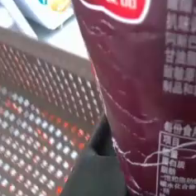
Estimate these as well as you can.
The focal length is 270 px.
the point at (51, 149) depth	28.8 centimeters.
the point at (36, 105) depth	32.1 centimeters.
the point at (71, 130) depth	29.1 centimeters.
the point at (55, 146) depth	28.7 centimeters.
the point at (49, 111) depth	30.9 centimeters.
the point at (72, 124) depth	29.2 centimeters.
